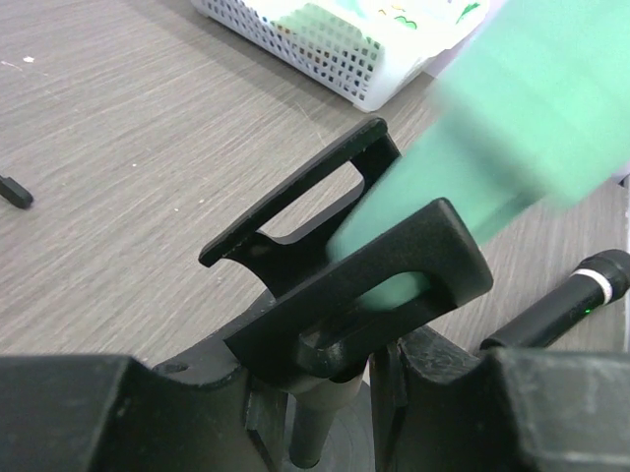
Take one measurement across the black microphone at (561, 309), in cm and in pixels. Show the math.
Actual span ≈ 3.2 cm
Edges: (550, 292), (572, 327)
Span in the image = √((572 − 550)² + (327 − 292)²) = 41 px
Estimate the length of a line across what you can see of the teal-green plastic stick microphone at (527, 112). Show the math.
Actual span ≈ 3.2 cm
Edges: (472, 44), (591, 190)
Span in the image = √((591 − 472)² + (190 − 44)²) = 188 px
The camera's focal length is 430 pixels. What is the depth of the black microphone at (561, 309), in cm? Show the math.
Depth = focal length × actual span / span in the image = 430 × 3.2 / 41 = 33.6 cm
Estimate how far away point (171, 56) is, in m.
0.45
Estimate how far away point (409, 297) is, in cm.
7.9
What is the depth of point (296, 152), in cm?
41.5
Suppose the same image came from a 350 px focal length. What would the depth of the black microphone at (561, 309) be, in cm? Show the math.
Depth = focal length × actual span / span in the image = 350 × 3.2 / 41 = 27.3 cm
